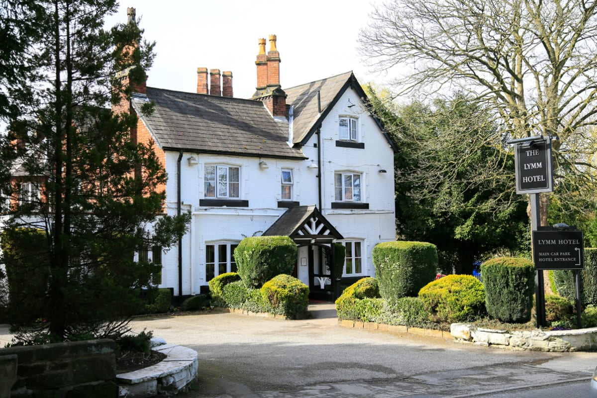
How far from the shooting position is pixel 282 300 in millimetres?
19047

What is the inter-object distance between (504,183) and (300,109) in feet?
33.8

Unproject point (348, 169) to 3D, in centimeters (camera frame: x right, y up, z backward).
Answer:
(240, 139, -2797)

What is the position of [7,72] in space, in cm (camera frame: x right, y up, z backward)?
(-442, 191, -891)

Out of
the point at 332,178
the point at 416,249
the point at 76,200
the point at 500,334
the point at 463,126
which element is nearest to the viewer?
the point at 76,200

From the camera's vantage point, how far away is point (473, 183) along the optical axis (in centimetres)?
2795

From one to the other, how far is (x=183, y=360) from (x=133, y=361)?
0.77 m

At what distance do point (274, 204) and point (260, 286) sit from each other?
18.2 feet

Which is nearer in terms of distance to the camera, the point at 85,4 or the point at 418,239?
the point at 85,4

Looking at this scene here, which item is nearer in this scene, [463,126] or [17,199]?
[17,199]

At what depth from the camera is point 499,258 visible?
539 inches

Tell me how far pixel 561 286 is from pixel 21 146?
47.9ft

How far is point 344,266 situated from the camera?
27266 mm

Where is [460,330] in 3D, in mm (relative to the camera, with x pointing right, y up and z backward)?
(3804, -3091, -13805)

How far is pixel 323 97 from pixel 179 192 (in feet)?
30.0

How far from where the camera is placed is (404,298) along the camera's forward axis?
15648 millimetres

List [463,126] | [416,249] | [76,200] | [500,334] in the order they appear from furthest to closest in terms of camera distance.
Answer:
[463,126] > [416,249] > [500,334] > [76,200]

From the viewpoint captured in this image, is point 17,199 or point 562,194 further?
point 562,194

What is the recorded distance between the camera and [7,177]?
8.77 metres

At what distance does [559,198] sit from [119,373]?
19.6m

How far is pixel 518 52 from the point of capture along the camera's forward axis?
67.3ft

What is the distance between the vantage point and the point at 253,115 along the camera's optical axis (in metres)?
27.4

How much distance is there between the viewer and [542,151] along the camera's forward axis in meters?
13.4
